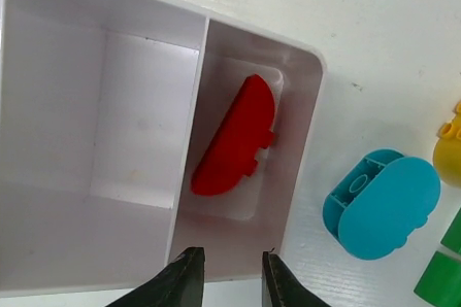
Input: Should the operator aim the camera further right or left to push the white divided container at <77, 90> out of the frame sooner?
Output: right
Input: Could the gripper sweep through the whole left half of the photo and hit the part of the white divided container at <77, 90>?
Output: yes
